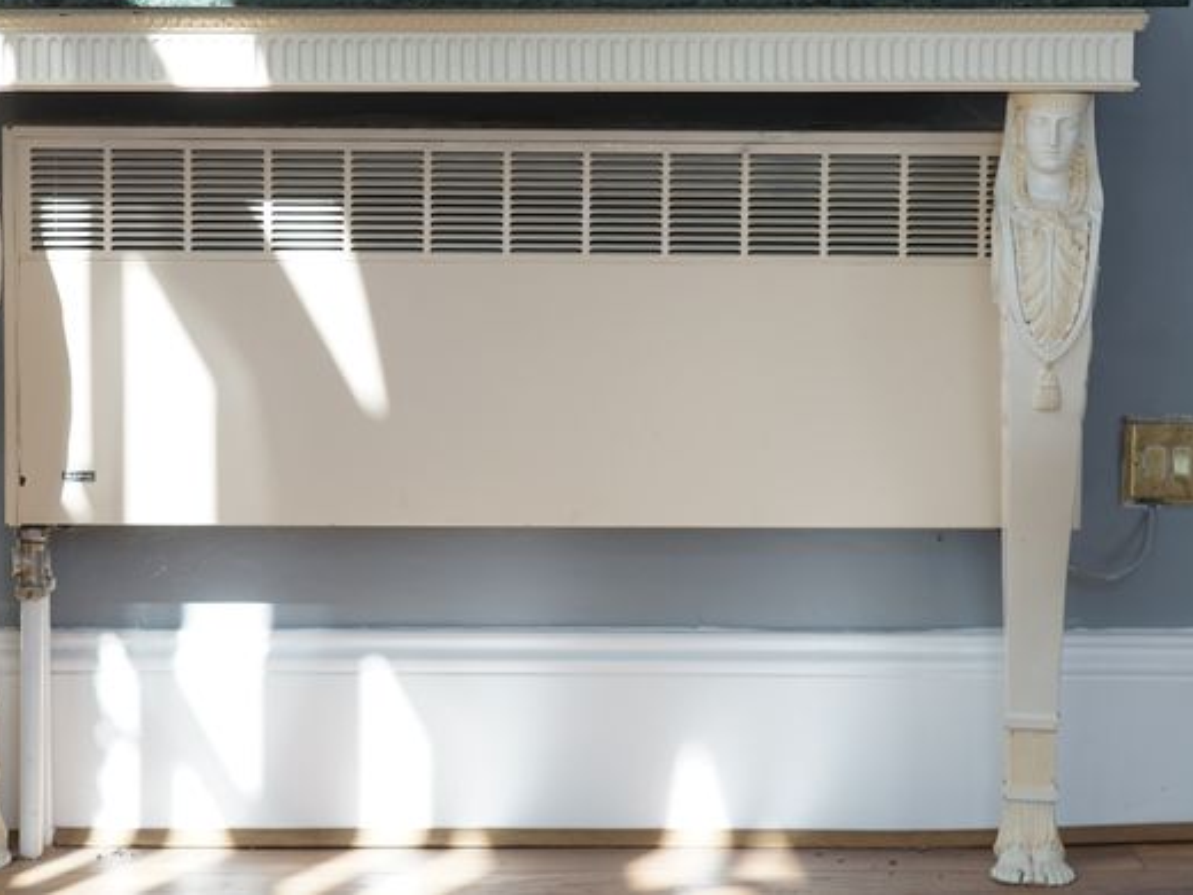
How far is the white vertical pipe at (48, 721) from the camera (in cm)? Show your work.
Edge pixels: (48, 597), (48, 846)
Real span: about 30.6 cm
Apparent span = 846 - 597 = 249 px
Focal length: about 2180 px
Depth = focal length * real span / apparent span = 2180 * 30.6 / 249 = 267.9 cm
